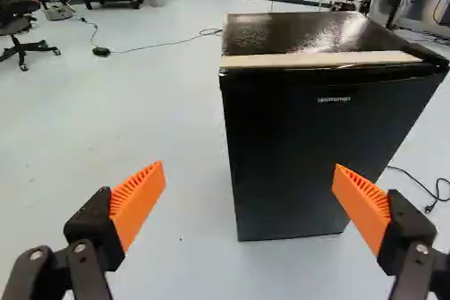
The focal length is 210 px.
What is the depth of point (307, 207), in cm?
75.5
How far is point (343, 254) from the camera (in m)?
0.868
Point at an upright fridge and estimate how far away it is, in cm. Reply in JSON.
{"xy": [318, 143], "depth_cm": 54.2}
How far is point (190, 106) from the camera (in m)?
1.669
